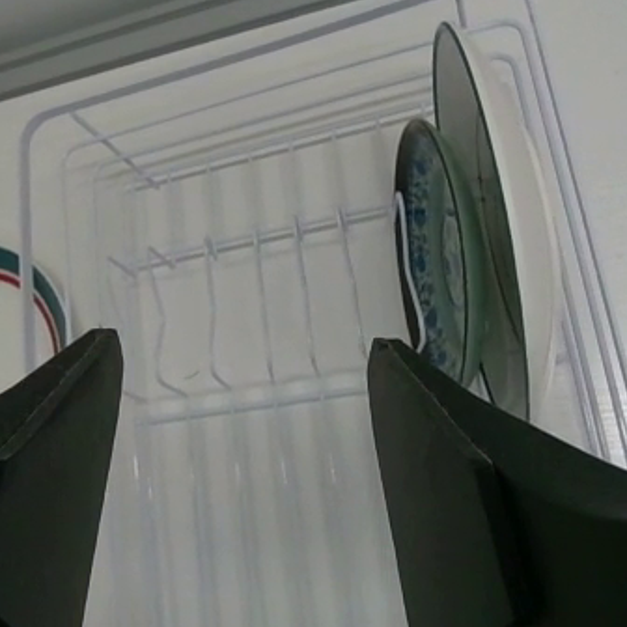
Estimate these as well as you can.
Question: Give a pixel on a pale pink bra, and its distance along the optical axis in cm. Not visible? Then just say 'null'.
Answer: null

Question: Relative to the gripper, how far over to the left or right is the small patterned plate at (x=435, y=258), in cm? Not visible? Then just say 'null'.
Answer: 9.8 centimetres to the right

